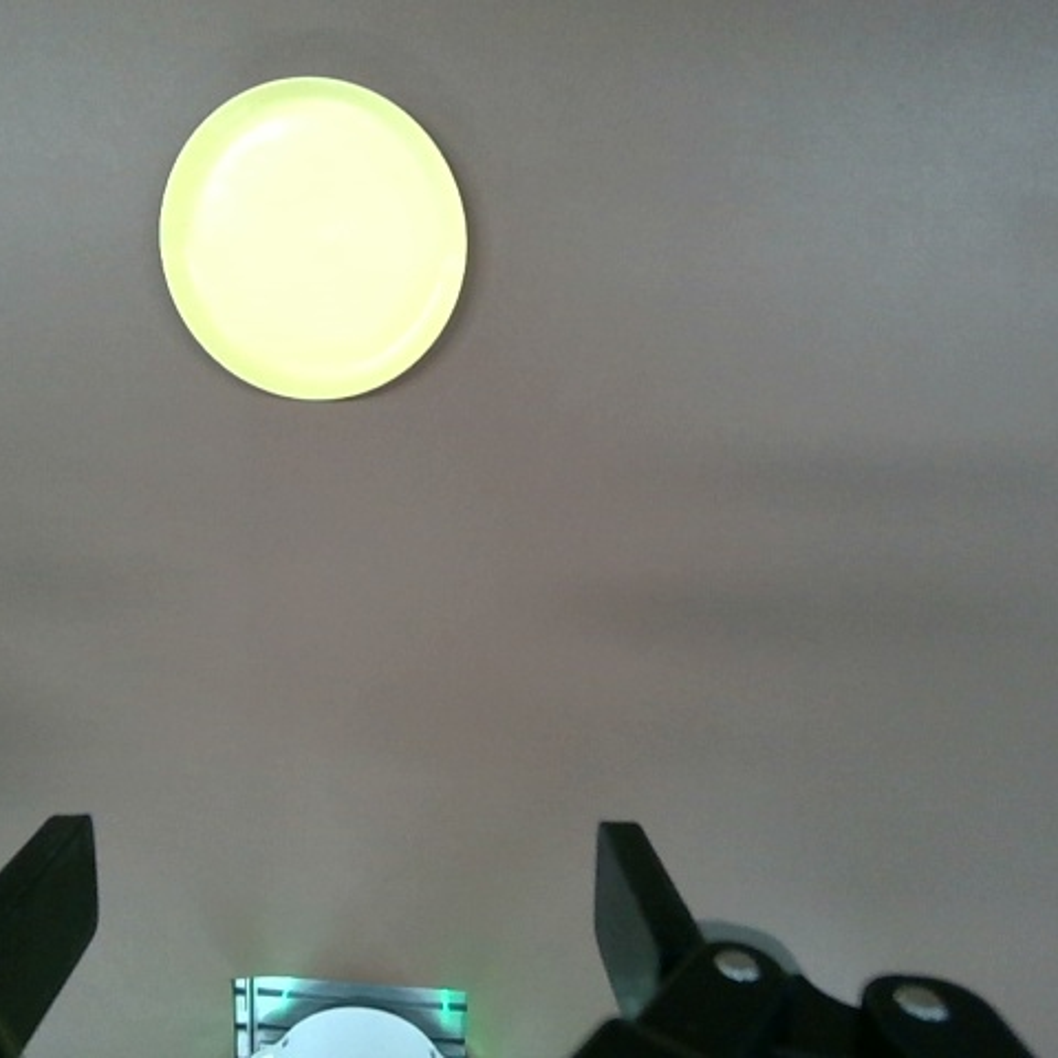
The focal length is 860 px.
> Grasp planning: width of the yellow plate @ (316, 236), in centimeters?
Probably around 18.6 cm.
